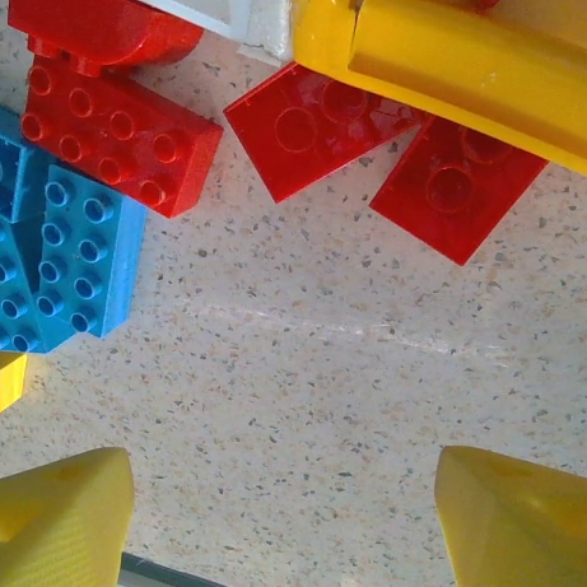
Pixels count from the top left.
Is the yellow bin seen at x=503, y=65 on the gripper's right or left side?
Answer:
Looks like right.
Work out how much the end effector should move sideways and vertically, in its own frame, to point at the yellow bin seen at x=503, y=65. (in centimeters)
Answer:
Move 4.7 centimeters to the right and 6.8 centimeters up.
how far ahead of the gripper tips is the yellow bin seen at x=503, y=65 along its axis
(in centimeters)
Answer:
That'd be 4.7 centimeters.
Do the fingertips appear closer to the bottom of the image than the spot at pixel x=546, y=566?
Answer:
No.
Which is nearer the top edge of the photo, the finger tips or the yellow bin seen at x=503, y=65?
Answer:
The yellow bin seen at x=503, y=65 is closer to the top edge than the finger tips.
